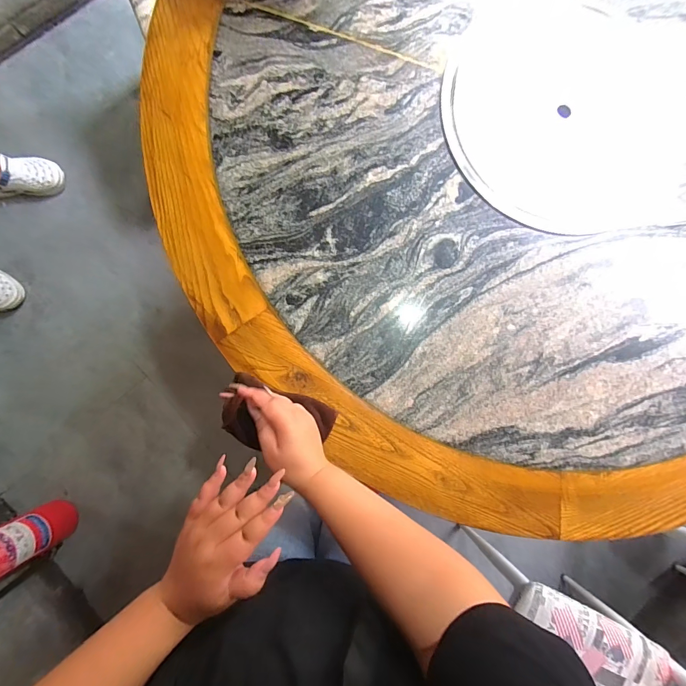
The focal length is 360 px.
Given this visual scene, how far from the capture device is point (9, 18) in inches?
50.94

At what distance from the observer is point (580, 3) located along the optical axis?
60.1cm

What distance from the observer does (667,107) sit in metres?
0.58

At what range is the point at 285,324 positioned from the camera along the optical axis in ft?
1.69

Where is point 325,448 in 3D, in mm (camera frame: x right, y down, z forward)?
(-24, 147, 499)

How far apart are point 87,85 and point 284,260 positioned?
1.46 metres

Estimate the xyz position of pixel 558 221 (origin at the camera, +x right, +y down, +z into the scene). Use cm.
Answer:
(33.0, -18.6, 56.1)

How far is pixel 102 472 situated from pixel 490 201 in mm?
1358

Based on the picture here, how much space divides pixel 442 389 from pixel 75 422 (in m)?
1.25

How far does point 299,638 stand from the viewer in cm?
31.7

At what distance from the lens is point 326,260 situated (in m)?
0.53

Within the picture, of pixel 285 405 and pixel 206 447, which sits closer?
pixel 285 405

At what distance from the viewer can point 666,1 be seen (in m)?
0.61

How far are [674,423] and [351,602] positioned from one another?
1.755 ft

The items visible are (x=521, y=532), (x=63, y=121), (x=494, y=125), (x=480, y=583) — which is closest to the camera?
(x=480, y=583)

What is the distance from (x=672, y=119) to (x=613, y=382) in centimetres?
42.2

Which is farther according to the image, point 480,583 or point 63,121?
point 63,121

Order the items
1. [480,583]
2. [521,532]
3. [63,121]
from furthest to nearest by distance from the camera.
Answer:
[63,121]
[521,532]
[480,583]

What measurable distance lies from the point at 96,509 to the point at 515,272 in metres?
1.39

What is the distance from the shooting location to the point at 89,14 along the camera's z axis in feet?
4.56

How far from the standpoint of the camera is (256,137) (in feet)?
1.79

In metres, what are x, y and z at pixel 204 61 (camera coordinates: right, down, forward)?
(-0.207, -0.421, 0.554)
